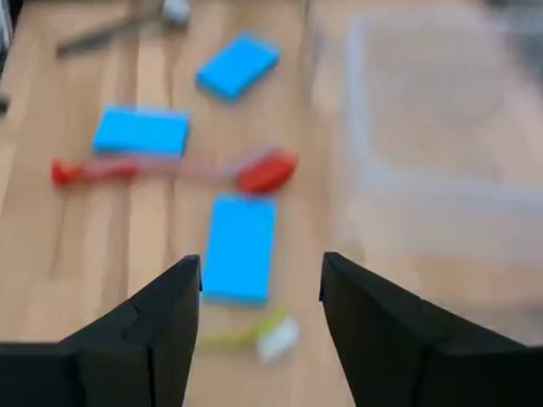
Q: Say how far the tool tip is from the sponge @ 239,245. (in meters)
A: 0.248 m
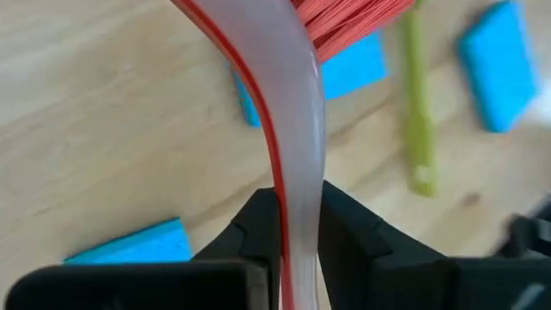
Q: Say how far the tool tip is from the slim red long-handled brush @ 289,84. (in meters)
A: 0.039 m
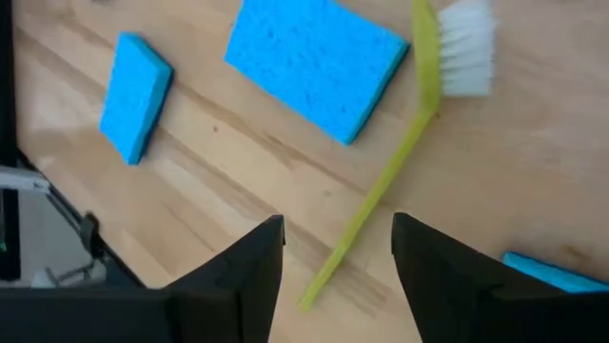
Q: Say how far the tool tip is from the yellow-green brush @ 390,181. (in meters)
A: 0.079 m
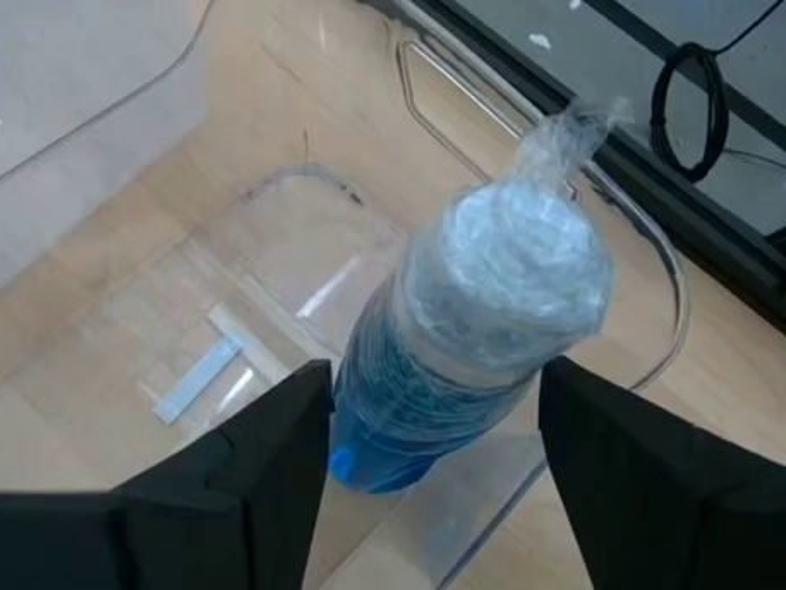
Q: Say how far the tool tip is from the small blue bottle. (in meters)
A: 0.029 m
